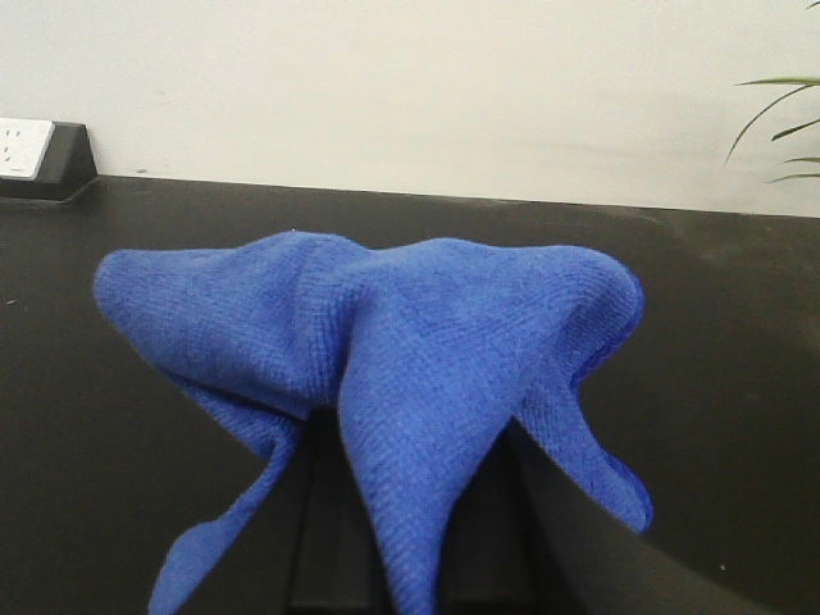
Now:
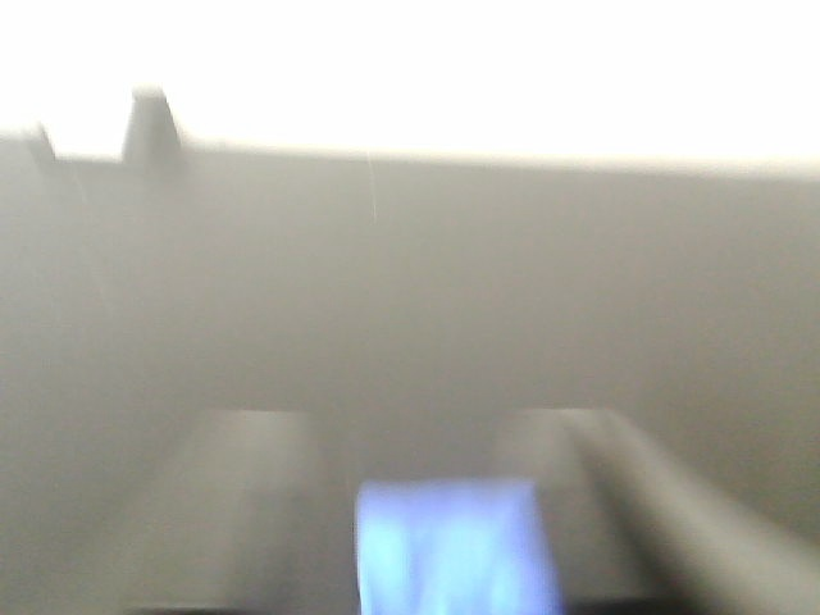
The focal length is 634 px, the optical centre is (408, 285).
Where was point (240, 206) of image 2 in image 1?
[156, 219]
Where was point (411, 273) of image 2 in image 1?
hidden
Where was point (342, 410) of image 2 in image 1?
hidden
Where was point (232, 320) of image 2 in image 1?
hidden
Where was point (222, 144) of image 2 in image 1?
[140, 169]
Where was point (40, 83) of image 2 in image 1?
out of view
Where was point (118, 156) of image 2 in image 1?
[30, 174]
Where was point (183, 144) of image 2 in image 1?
[100, 168]
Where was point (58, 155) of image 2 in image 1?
out of view
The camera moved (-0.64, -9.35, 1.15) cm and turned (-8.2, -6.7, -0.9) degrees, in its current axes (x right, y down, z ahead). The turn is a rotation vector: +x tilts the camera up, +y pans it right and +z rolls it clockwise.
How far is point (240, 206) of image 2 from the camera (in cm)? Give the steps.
Match in image 1: (156, 219)
Lens distortion: small
Without the rotation = (156, 219) rotated by (8.2, 6.7, 0.9) degrees = (235, 126)
Disparity in y = 126 − 206 = -80 px
Pixels from centre = 126 − 285 = -159 px
Depth = (focal length × move down − pixels from centre × move ahead) / disparity = (634 × (-9.35) − (-159) × 1.15) / (-80) = (-5927.9 − (-182.85)) / (-80) = -5745.05 / (-80) = 71.8 cm
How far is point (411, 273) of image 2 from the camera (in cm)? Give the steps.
Match in image 1: hidden, so can't triangulate
Estimated depth ≈ 60.4 cm
